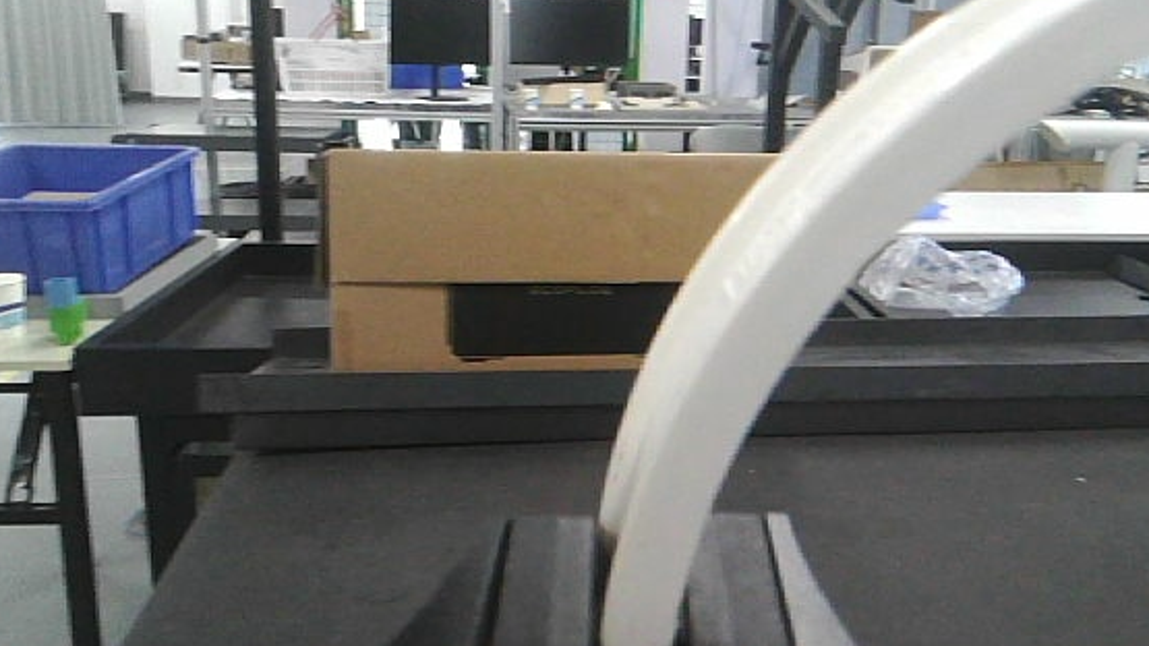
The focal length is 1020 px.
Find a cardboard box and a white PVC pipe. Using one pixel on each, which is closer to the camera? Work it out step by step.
Cardboard box: at (477, 259), depth ≈ 94.9 cm
White PVC pipe: at (1009, 56), depth ≈ 7.6 cm
Compare the depths: 7.6 < 94.9
Closer: white PVC pipe
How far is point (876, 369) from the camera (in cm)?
99.6
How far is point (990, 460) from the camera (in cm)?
98.2
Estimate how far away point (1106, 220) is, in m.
2.260
